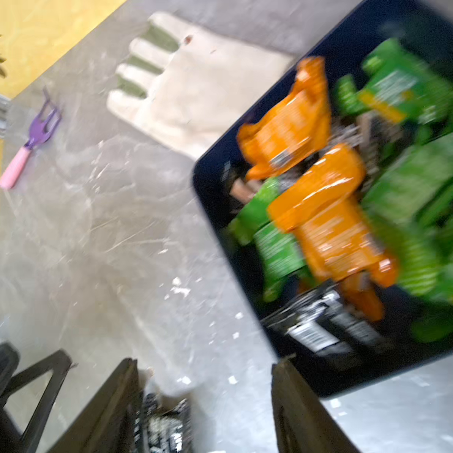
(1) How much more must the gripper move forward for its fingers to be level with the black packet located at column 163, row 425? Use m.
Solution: 0.082 m from the fingertips.
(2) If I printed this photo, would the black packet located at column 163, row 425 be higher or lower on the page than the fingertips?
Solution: In the photo, the black packet located at column 163, row 425 appears lower than the fingertips.
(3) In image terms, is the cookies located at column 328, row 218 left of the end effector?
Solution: no
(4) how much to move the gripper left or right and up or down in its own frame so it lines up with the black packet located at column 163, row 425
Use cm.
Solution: Move the gripper 3.6 cm to the left and 19.1 cm down.
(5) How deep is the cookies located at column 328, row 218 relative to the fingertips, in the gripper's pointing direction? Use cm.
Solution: 9.3 cm or so.
